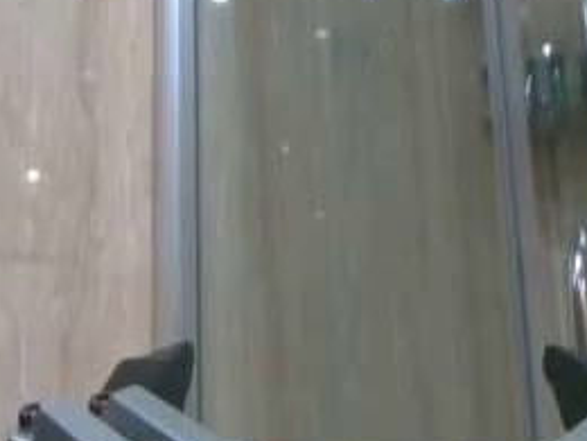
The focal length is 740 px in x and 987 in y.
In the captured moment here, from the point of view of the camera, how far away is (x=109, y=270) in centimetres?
74.7

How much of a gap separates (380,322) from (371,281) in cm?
2.7

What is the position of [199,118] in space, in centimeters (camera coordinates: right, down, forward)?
(-10.1, -8.4, 79.7)

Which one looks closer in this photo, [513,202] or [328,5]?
[513,202]

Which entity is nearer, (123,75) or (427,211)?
(427,211)

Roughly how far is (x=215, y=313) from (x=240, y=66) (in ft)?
0.633

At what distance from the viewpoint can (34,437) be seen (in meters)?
0.156

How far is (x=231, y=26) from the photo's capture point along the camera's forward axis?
0.790 meters

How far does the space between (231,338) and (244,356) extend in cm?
2.5

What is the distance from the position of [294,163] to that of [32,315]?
0.856ft

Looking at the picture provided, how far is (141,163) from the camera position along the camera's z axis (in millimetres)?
786

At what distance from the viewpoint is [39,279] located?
2.285 ft

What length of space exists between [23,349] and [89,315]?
0.219 ft

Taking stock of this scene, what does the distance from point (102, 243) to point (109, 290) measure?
36 mm

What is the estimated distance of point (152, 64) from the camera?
0.807m

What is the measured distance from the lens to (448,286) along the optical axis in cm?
57.2

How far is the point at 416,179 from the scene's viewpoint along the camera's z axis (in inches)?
23.71

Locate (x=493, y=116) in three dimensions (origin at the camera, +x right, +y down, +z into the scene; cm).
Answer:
(15.3, -6.0, 55.4)

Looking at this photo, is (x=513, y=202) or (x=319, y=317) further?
(x=319, y=317)

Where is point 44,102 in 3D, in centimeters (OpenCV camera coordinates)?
(-24.0, -8.6, 71.5)

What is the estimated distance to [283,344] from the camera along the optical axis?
689 mm
